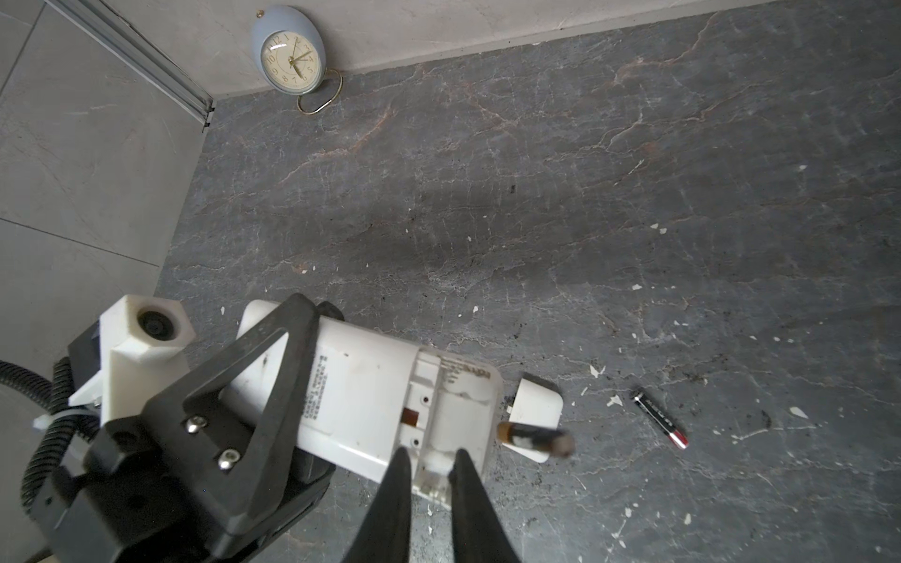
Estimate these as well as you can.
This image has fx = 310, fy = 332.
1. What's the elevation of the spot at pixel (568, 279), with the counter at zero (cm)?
0.0cm
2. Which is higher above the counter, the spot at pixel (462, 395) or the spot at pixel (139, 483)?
The spot at pixel (139, 483)
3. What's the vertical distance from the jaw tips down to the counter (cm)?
20.0cm
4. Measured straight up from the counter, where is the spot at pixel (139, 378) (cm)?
18.8cm
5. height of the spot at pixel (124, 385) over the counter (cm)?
19.4cm
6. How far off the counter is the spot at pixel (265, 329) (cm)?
19.1cm
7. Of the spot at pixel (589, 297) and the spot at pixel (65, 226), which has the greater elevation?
The spot at pixel (65, 226)
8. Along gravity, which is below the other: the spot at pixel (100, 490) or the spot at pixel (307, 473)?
The spot at pixel (307, 473)
